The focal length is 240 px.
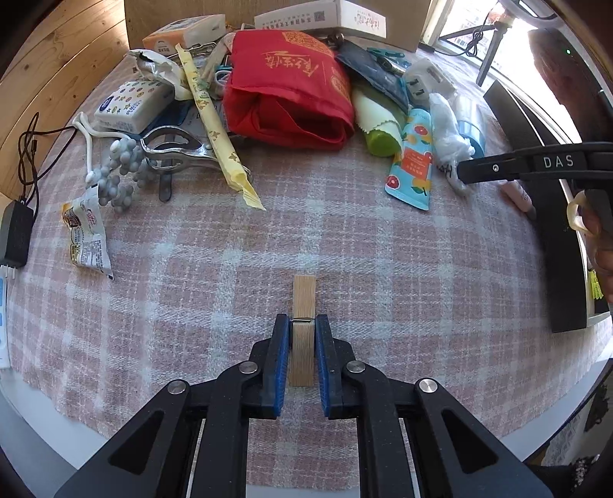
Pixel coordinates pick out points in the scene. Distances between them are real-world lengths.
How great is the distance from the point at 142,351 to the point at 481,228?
0.877ft

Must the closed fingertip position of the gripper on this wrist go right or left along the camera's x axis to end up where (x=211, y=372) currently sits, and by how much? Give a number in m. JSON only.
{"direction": "left", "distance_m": 0.052}

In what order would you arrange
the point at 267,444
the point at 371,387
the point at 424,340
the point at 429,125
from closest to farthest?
the point at 371,387 → the point at 267,444 → the point at 424,340 → the point at 429,125

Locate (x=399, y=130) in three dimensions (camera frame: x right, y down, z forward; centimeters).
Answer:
(7.4, -10.1, 15.4)

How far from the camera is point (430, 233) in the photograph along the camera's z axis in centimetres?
15.1

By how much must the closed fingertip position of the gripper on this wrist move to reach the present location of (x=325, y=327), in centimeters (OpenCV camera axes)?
(1.0, -0.5, -2.8)

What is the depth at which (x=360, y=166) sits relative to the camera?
160 millimetres

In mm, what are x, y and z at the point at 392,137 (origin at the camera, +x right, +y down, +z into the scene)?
(64, -88, 146)

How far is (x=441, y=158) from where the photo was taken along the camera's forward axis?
16.1 cm

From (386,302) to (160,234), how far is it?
0.15 metres

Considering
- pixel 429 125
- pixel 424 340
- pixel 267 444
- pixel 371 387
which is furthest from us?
pixel 429 125

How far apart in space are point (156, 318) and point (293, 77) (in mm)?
171

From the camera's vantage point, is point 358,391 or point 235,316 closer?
point 358,391

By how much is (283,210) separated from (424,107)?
0.18m

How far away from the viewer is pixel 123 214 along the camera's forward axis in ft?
0.44

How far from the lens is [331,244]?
142mm

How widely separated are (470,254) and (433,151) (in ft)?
0.30

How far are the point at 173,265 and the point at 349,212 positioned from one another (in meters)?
0.12

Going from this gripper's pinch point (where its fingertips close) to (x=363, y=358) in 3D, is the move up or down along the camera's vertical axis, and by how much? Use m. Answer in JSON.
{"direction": "down", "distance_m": 0.022}

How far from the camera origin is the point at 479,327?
13.5 centimetres

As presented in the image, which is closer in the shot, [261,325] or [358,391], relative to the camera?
[358,391]

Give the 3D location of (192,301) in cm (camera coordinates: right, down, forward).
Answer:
(-6.4, 2.4, 12.5)

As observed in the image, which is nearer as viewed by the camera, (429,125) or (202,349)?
(202,349)

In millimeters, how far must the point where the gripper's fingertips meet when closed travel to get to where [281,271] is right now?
31

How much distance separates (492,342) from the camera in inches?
5.21

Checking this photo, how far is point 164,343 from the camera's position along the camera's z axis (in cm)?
11.7

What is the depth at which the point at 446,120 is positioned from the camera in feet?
0.48
